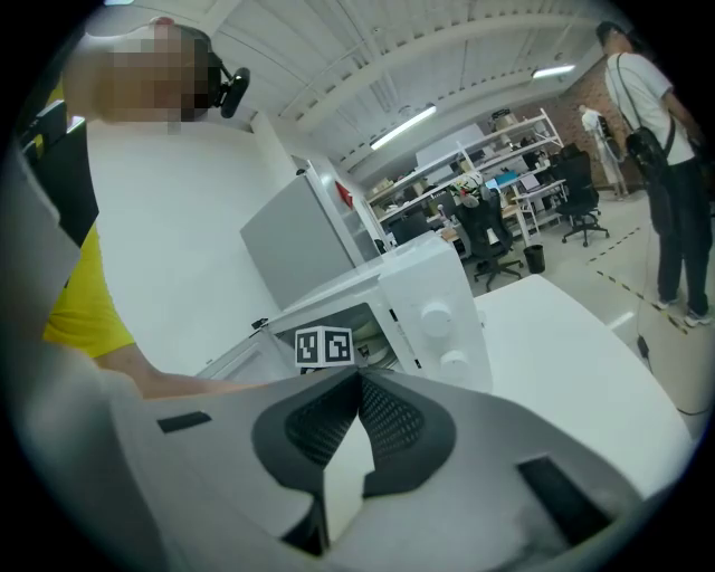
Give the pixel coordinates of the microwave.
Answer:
(429,302)

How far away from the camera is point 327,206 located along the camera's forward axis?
667 mm

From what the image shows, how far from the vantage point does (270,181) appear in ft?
4.353

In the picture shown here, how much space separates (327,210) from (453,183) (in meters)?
1.502

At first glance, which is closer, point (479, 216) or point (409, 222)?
point (479, 216)

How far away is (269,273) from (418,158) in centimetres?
428.6

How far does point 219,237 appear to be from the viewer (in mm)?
815

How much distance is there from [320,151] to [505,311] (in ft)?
8.580

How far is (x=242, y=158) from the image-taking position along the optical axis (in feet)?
3.640

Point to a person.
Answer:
[684, 212]

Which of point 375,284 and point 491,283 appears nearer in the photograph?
point 375,284

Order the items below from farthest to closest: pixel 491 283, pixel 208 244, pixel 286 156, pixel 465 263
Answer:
pixel 465 263 > pixel 491 283 > pixel 286 156 > pixel 208 244

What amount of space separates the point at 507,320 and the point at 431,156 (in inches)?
173.55

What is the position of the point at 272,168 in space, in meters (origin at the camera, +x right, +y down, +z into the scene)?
(-0.831, -1.122, 1.349)

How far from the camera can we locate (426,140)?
2769 millimetres

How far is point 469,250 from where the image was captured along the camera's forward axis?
1.785 metres

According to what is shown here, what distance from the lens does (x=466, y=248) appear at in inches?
70.21

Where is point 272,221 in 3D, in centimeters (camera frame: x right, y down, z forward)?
(-41.9, -30.3, 74.9)

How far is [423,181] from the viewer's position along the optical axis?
2.972m
